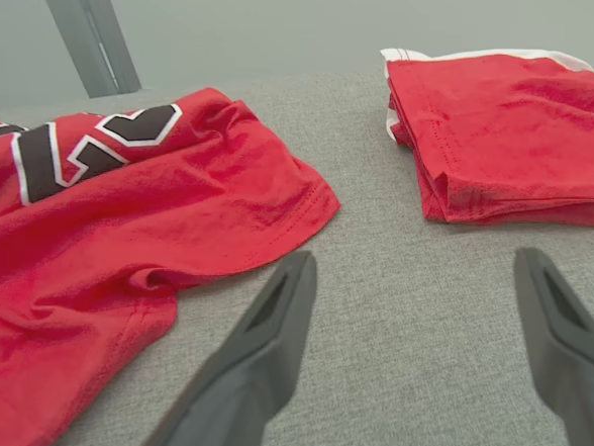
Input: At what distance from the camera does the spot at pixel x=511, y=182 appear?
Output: Roughly 24.5 cm.
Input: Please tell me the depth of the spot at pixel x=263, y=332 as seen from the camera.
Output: It's about 8.9 cm away.
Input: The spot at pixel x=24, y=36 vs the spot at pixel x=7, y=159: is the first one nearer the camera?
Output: no
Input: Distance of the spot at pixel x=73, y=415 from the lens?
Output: That's 19.8 cm.
